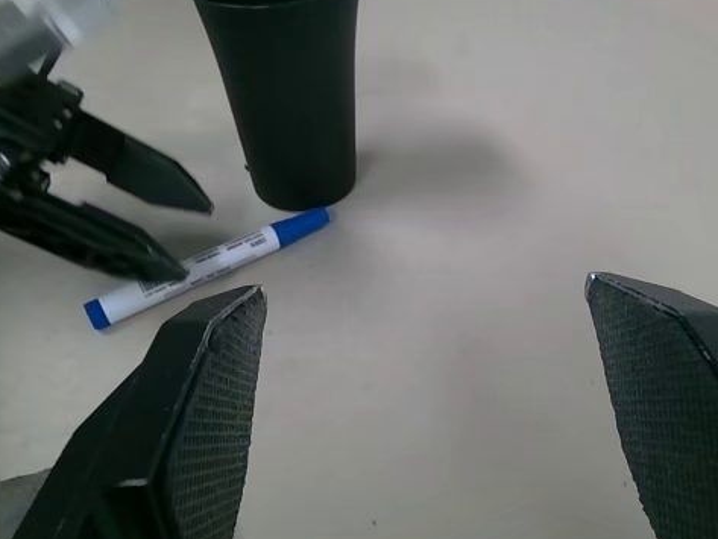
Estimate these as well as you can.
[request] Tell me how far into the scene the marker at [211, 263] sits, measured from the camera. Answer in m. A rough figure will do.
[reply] 0.29 m
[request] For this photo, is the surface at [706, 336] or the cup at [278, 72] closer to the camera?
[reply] the surface at [706, 336]
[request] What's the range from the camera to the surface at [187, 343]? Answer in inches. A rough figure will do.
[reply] 3 in
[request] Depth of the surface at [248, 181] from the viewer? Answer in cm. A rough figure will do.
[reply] 36 cm
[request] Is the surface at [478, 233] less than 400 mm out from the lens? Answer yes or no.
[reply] yes
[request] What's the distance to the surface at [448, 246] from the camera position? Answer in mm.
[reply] 299 mm
